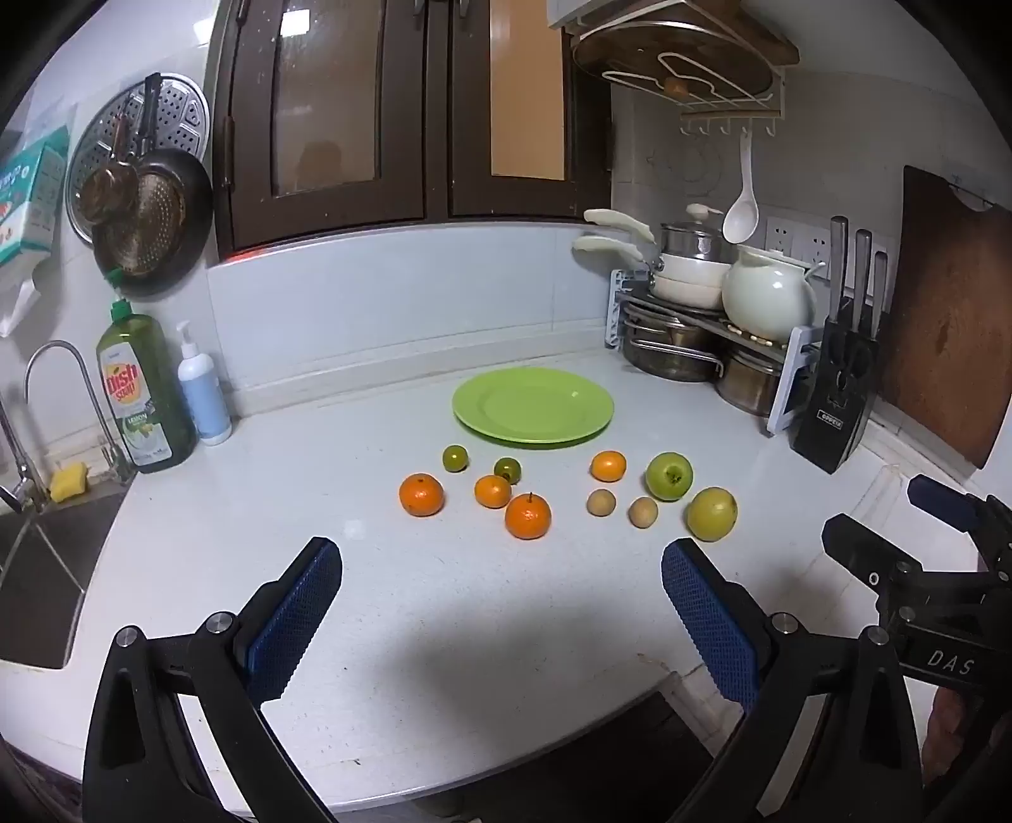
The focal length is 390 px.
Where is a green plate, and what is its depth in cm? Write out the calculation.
Position in the image: (529, 404)
Endpoints: (453, 399), (613, 412)
Size in pixels = sqrt((613 - 453)**2 + (412 - 399)**2) = 161 px
True size ~ 22.0 cm
Distance from the camera = focal length * true size / size in pixels = 390 * 22.0 / 161 = 53.3 cm
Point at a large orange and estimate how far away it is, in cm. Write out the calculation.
Position in the image: (419, 492)
Endpoints: (398, 495), (444, 495)
Size in pixels = 444 - 398 = 46 px
True size ~ 4.3 cm
Distance from the camera = focal length * true size / size in pixels = 390 * 4.3 / 46 = 36.5 cm
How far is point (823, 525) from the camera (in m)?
0.32
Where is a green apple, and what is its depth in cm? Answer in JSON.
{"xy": [669, 473], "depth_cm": 35.9}
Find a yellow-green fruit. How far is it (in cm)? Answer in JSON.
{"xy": [711, 515], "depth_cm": 30.6}
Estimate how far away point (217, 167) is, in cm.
38.5
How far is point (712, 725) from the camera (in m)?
0.17
